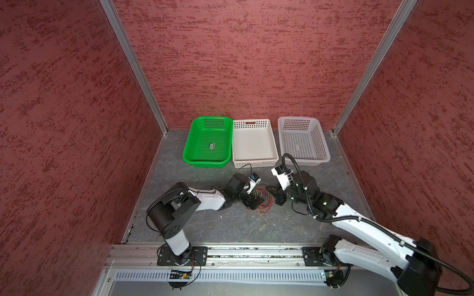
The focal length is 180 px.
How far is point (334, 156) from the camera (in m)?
1.117
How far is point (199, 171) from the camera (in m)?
1.030
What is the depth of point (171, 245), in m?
0.579
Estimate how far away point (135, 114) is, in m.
0.949
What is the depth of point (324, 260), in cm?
72.9
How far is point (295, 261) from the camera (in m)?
0.747
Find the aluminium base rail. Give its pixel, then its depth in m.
(219, 257), 0.763 m
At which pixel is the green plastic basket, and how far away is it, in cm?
(208, 143), 116.4 cm
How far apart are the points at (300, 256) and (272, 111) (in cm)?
80.4
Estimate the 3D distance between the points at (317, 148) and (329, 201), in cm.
58.9
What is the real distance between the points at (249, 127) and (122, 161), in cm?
75.6
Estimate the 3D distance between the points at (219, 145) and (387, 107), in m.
0.905
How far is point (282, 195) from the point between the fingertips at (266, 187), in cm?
10.3
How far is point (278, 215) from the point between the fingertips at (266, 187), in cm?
20.7
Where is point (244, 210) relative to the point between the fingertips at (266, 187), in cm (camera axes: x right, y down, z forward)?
-9.4, 14.2, 11.9
